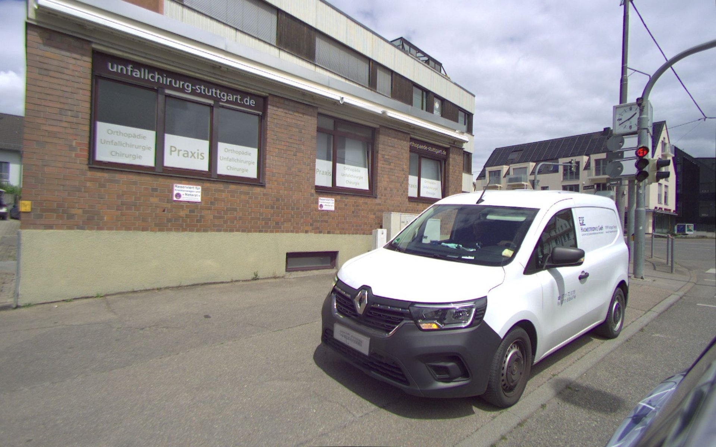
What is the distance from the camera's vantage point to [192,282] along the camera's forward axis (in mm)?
6728

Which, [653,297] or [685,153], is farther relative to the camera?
[685,153]

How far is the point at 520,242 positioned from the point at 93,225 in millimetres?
6064

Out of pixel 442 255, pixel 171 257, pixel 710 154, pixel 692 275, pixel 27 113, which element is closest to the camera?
pixel 442 255

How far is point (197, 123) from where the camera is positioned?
6935 millimetres

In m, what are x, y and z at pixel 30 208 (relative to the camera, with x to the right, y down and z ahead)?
(-4.60, -0.16, 5.27)

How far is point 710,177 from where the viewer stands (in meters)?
48.8

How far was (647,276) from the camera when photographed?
896 cm

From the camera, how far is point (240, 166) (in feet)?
24.5

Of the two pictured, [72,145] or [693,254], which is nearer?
[72,145]

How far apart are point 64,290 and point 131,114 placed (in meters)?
2.87

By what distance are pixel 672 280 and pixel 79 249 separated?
12.1 m

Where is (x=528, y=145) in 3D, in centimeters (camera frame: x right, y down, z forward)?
(2590, -1056, 5473)

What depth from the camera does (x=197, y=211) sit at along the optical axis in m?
6.78

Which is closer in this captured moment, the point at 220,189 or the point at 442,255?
the point at 442,255

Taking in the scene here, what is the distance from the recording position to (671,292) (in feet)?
23.9

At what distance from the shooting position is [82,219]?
569 centimetres

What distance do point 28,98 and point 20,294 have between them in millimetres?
2646

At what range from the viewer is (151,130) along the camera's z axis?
21.1 ft

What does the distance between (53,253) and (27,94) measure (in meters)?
2.20

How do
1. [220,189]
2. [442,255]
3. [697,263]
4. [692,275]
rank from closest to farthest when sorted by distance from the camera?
[442,255]
[220,189]
[692,275]
[697,263]

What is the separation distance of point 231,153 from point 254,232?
1.57m

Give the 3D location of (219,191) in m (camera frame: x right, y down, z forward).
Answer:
(-2.54, -0.51, 7.06)
